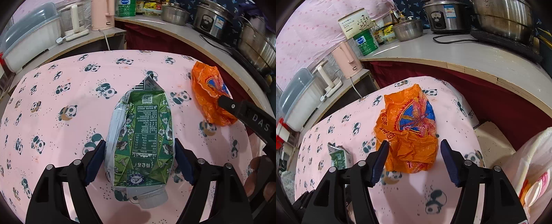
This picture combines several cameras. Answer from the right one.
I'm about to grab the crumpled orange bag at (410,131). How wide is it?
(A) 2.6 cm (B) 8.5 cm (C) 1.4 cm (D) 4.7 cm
B
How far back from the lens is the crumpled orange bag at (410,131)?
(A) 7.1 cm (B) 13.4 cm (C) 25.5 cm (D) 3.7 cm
B
